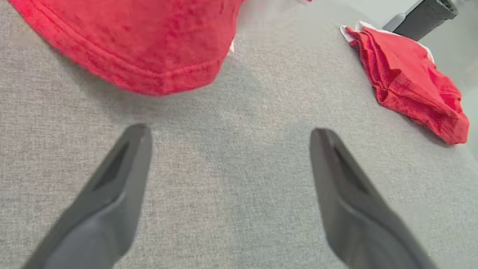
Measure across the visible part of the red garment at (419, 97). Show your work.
True size: about 19.0 cm
Endpoints: (363, 25), (455, 143)
Size in pixels = sqrt((455 - 363)^2 + (143 - 25)^2) = 150 px
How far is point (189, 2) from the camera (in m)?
0.224
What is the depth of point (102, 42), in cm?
23.7
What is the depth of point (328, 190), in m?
0.086
